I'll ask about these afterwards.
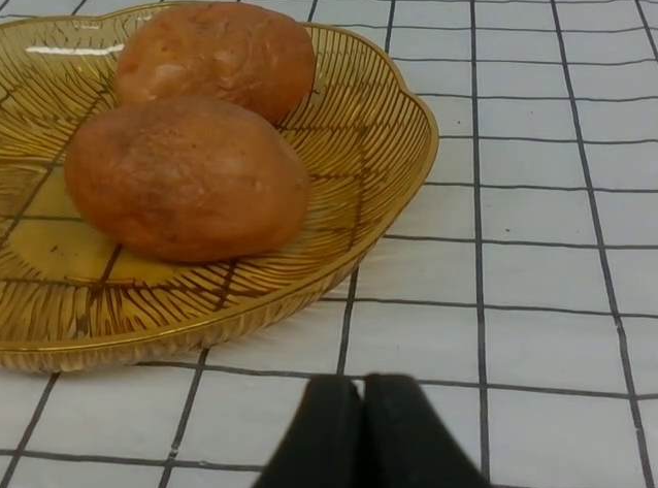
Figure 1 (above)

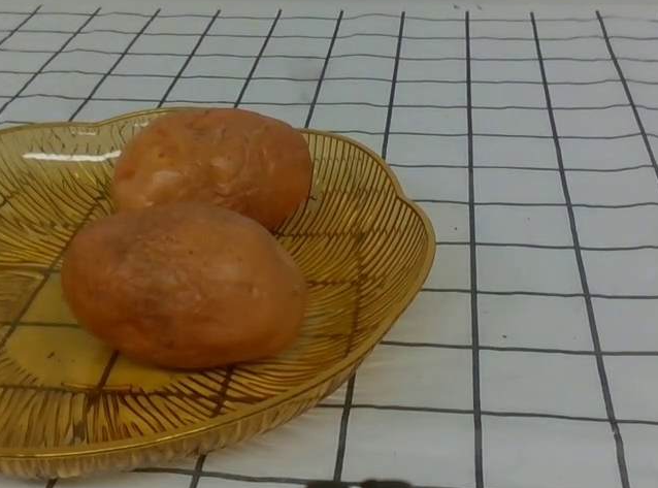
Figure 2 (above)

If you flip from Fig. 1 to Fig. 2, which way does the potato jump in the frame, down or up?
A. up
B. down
B. down
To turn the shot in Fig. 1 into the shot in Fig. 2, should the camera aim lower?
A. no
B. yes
A. no
